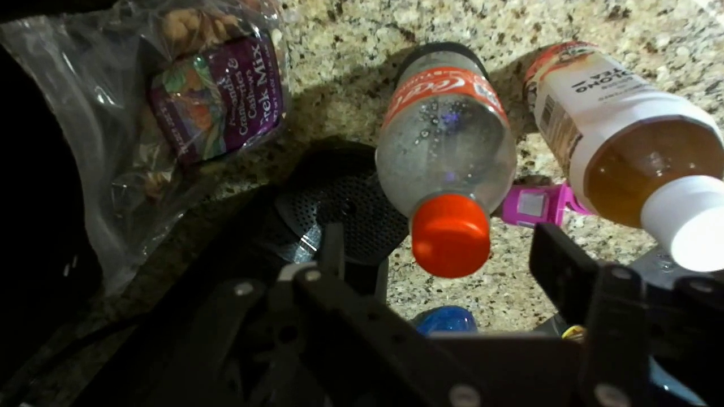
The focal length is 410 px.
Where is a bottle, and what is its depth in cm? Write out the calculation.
Pixel: (632, 139)
Edge pixels: (598, 214), (671, 94)
Span in pixels = √((671 − 598)² + (214 − 94)²) = 140 px
True span ≈ 6.3 cm
Distance from the camera = focal length × true span / span in pixels = 410 × 6.3 / 140 = 18.4 cm
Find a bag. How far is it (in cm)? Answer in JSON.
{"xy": [156, 72], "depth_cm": 23.5}
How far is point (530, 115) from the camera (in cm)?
34.5
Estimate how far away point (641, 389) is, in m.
0.071
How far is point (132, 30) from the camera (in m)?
0.215
